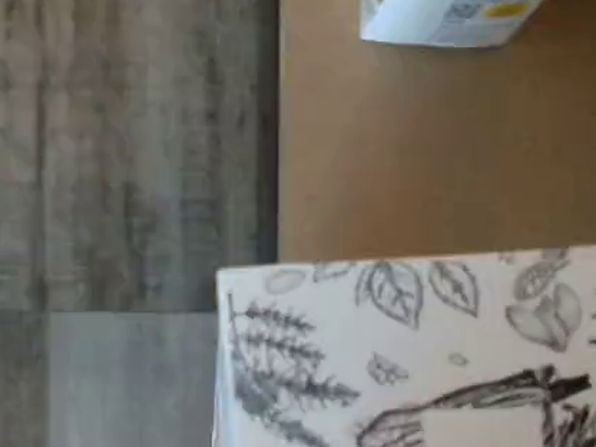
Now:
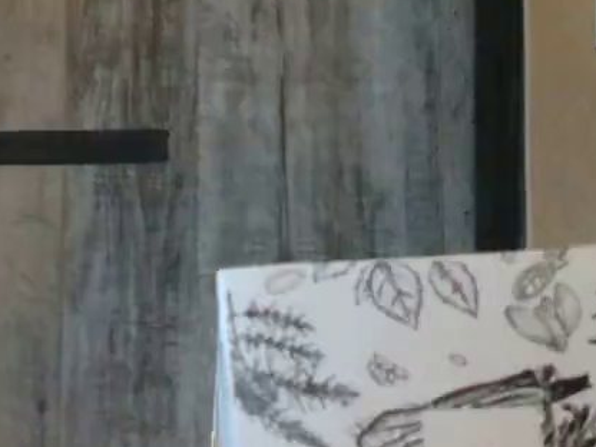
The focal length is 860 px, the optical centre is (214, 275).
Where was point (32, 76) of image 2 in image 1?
out of view
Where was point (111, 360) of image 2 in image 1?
out of view
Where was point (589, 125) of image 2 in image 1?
[351, 127]
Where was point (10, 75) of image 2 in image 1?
out of view
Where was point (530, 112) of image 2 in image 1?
[284, 113]
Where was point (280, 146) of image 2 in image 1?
[36, 160]
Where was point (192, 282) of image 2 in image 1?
out of view
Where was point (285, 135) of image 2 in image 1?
[43, 147]
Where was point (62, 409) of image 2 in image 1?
out of view
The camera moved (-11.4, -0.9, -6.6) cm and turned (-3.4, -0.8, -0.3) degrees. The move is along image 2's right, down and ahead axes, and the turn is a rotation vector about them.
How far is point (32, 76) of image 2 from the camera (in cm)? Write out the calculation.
In image 1: out of view, so can't triangulate
Depth by eye: about 47.2 cm
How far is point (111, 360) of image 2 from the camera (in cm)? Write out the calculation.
In image 1: out of view, so can't triangulate
Depth by eye: about 45.8 cm
